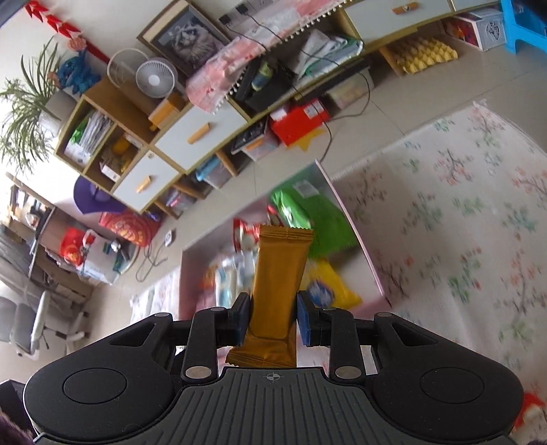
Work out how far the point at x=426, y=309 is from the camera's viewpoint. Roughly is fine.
The distance between the camera and the point at x=426, y=309 comes out to 195 millimeters.
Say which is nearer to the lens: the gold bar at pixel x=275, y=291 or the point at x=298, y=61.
Checking the gold bar at pixel x=275, y=291 against the point at x=298, y=61, the one with less depth is the gold bar at pixel x=275, y=291.
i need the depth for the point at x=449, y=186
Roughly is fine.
The image puts the point at x=449, y=186 at a depth of 230 millimeters.
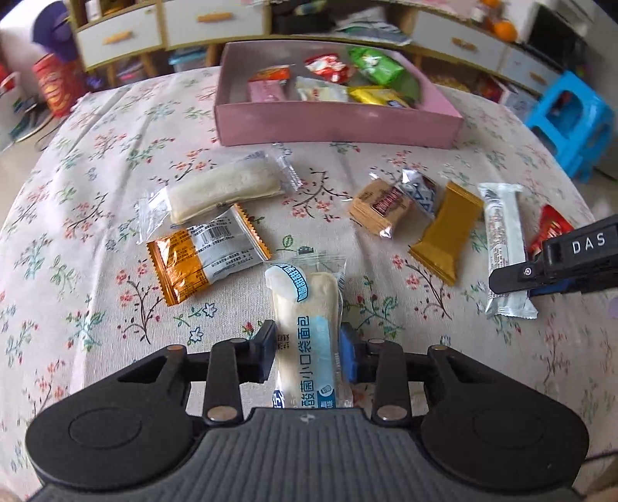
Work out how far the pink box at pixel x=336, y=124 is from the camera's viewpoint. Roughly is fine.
The distance between the camera and the pink box at pixel x=336, y=124 comes out to 244 millimeters.
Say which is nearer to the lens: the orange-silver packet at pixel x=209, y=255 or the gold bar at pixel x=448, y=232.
Checking the orange-silver packet at pixel x=209, y=255 against the gold bar at pixel x=448, y=232, the one with less depth is the orange-silver packet.
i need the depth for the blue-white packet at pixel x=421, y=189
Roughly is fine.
The image puts the blue-white packet at pixel x=421, y=189 at a depth of 213 millimeters.
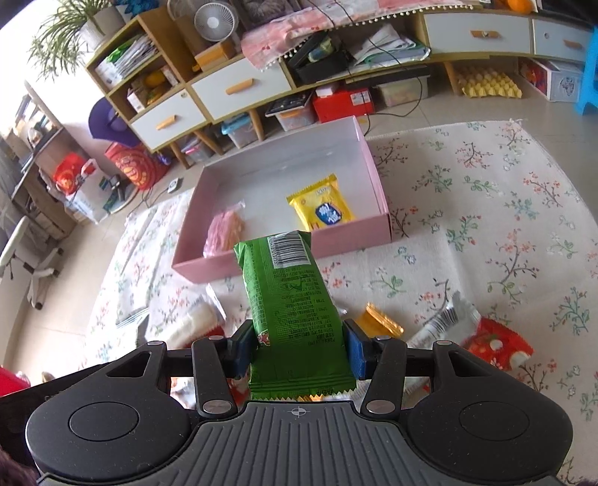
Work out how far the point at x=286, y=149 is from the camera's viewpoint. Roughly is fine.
The distance between the camera and the point at x=286, y=149 comes out to 402 millimeters.
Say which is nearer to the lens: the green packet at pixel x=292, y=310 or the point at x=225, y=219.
Checking the green packet at pixel x=292, y=310 against the point at x=225, y=219, the one with less depth is the green packet at pixel x=292, y=310.
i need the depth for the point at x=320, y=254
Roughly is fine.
The image puts the point at x=320, y=254 at a depth of 293 millimeters.
